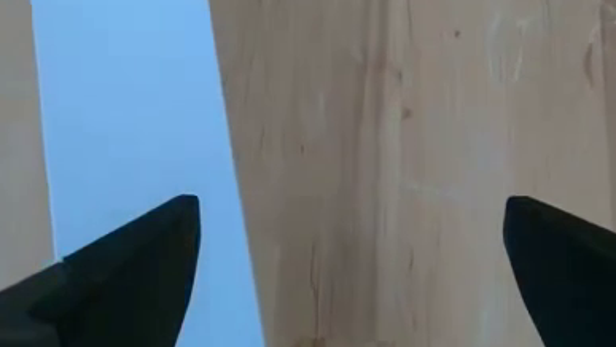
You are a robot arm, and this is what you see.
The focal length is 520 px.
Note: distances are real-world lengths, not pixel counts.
point-to-point distance the spot at pixel (534, 177)–the spot at pixel (471, 338): 7 cm
sensor-to-spot at pixel (242, 129) distance: 20 cm
estimated 3D distance, the spot at pixel (564, 85) to the spot at pixel (446, 7): 6 cm
